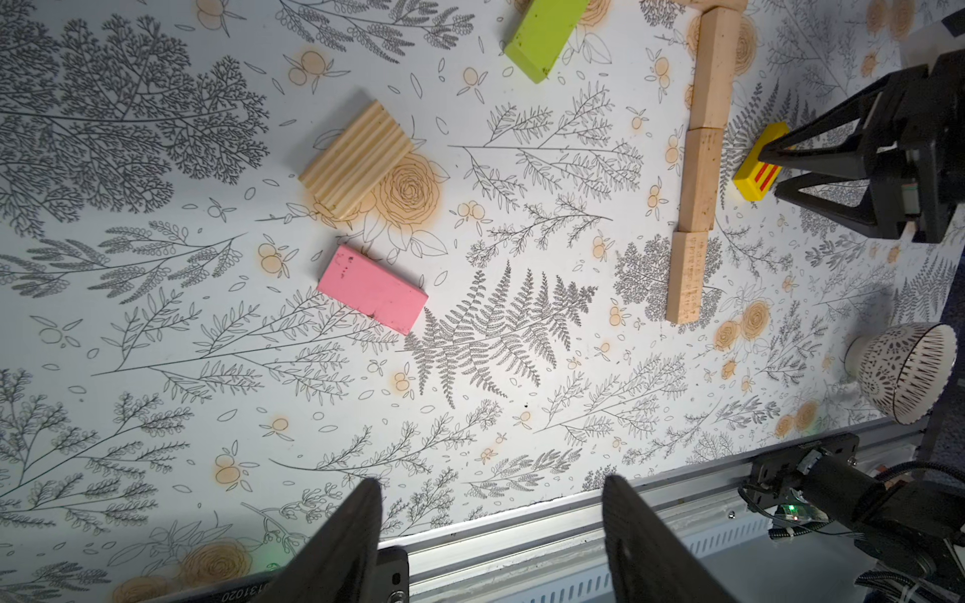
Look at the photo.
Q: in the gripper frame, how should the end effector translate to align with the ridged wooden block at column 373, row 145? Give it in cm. Just 6.4 cm left and 7.5 cm up.
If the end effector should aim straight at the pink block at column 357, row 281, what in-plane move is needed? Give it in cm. Translate 7.8 cm left and 0.6 cm up.
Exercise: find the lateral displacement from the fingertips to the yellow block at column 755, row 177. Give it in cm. Just about 23.1 cm right.
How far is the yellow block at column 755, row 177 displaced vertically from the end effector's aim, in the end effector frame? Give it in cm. Shift 4.5 cm up to line up.
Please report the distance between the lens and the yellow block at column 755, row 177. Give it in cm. 29.1 cm, roughly.
